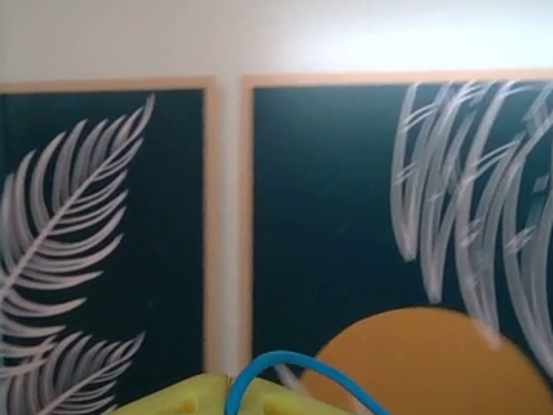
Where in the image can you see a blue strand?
(345, 381)

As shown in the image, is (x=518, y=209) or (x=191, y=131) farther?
(x=191, y=131)

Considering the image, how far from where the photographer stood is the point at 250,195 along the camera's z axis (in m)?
0.54

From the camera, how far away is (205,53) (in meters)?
0.54

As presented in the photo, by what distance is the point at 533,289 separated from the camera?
20.17 inches

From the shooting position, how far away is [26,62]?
0.56 meters

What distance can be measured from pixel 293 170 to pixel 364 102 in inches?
3.25

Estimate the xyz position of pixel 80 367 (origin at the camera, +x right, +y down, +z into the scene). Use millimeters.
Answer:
(-192, 157, 587)

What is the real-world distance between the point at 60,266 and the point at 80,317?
0.05 m

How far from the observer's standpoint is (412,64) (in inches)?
20.03

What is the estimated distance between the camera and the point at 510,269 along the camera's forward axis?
1.685 feet

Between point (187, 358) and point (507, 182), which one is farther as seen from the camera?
point (187, 358)

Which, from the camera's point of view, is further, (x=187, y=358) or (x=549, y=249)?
(x=187, y=358)

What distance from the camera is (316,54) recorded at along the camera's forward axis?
520mm

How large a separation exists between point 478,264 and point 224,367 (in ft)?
0.79

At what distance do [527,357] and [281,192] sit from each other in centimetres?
24.1

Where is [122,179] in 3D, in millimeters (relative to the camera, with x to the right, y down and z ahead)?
(-144, -26, 560)

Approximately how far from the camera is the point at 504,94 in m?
0.50
